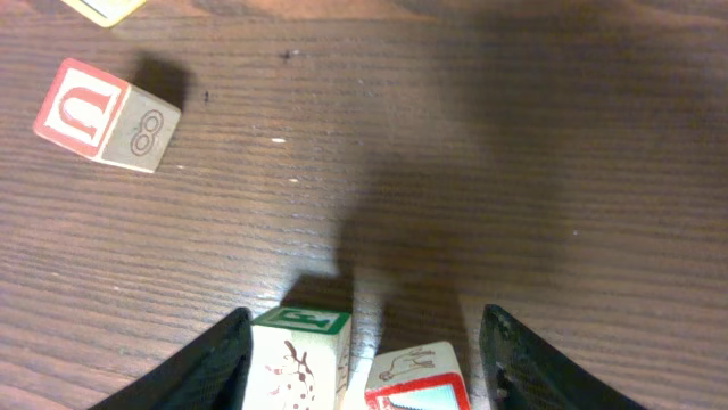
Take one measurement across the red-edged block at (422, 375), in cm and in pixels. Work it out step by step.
Actual span ≈ 2.9 cm
Opposite edges: (369, 375), (461, 375)
Span in pixels = 461 - 369 = 92 px
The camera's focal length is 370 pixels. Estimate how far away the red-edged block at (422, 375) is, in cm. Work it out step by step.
Depth = focal length × actual span / span in pixels = 370 × 2.9 / 92 = 11.7 cm
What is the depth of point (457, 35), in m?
0.143
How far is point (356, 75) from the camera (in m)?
0.147
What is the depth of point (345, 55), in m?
0.149
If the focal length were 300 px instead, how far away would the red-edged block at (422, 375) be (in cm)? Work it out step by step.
Depth = focal length × actual span / span in pixels = 300 × 2.9 / 92 = 9.5 cm
